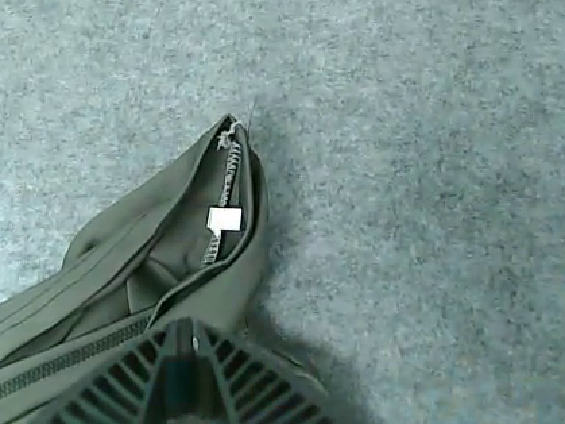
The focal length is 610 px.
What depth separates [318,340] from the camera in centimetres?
31.4

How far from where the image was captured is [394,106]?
0.344 meters

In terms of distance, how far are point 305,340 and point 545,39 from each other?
0.208 metres

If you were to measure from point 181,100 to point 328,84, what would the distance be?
3.34 inches

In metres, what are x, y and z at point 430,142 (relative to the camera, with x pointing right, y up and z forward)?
(0.079, 0.037, 0.337)

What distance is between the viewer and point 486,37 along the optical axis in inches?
13.80

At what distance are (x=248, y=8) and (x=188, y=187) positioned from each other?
0.408 ft

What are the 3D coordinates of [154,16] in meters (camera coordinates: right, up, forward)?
(-0.077, 0.118, 0.367)

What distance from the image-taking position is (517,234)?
1.057 feet

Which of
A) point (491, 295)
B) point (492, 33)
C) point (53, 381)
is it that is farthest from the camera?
point (492, 33)

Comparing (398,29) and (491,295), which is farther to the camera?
(398,29)

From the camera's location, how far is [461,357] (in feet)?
1.011

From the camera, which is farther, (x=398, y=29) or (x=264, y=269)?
(x=398, y=29)

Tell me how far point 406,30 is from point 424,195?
3.80 inches

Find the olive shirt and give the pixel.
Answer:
(139, 274)

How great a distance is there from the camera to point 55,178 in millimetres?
346

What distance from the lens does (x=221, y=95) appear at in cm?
35.2

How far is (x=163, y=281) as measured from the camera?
0.302 meters
